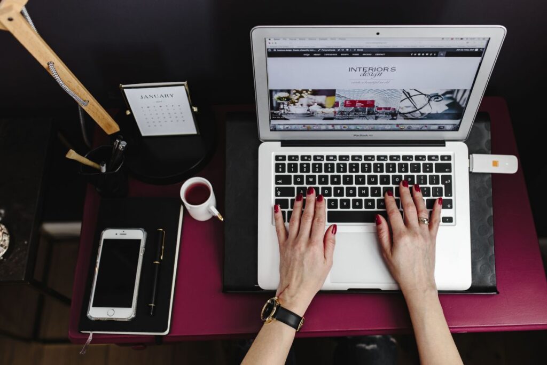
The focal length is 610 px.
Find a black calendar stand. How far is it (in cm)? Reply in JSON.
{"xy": [167, 151], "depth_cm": 98.9}
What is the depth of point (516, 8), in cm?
89.1
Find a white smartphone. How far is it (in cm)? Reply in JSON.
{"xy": [117, 274], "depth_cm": 91.7}
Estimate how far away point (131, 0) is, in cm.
86.6
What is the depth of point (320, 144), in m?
0.932
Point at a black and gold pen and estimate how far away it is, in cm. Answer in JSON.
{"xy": [157, 268], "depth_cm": 91.6}
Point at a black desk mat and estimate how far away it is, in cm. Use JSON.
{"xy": [247, 222], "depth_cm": 92.7}
